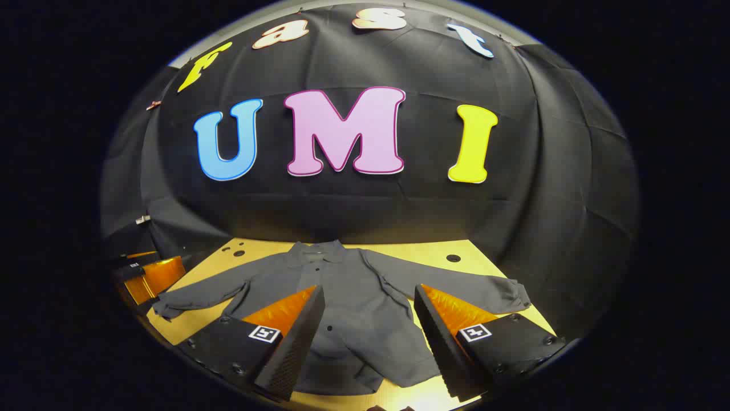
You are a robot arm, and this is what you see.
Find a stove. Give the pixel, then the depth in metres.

I can't see the stove here.

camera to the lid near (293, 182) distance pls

I don't see any lid in this image.

